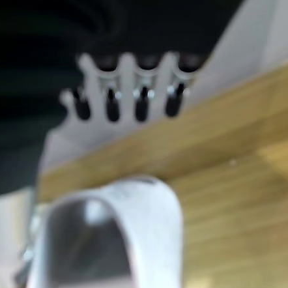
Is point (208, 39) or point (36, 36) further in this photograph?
point (208, 39)

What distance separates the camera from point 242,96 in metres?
0.305

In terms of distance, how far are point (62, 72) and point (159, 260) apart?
0.136 m

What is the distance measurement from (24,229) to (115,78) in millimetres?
92

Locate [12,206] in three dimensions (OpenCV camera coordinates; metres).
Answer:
(-0.054, 0.025, 0.080)

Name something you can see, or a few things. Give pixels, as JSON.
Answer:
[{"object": "grey slipper", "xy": [128, 240]}]

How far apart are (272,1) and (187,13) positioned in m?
0.366

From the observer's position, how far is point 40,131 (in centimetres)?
6.6

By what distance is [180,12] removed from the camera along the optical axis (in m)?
0.065

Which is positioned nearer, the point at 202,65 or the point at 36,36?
the point at 36,36

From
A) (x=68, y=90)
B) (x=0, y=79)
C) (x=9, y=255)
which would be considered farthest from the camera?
(x=9, y=255)

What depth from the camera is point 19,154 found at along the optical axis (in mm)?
68

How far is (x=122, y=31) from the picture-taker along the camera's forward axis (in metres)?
0.067

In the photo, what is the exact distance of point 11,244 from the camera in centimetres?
9.3

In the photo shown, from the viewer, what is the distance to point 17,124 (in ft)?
0.192

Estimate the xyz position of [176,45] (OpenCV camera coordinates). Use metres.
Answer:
(0.012, -0.036, 0.078)

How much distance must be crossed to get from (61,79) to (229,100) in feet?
0.959

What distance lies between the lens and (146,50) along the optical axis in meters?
0.076
